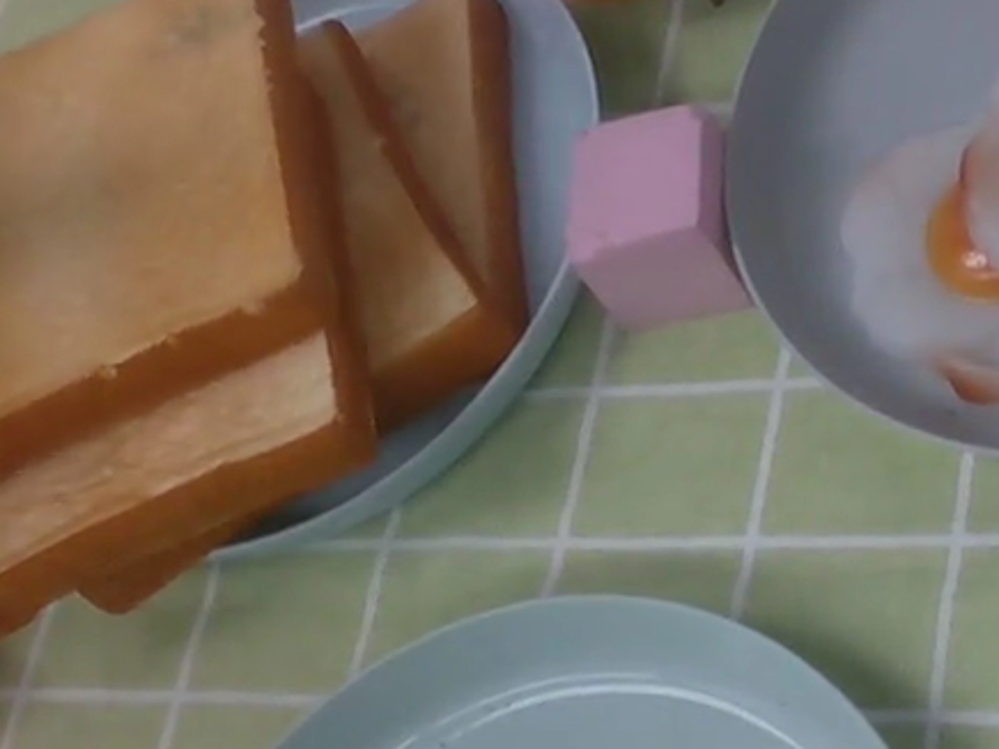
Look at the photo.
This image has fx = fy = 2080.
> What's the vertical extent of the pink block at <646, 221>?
0.035m
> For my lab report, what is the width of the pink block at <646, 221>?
0.036m
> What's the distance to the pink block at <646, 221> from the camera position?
0.462m
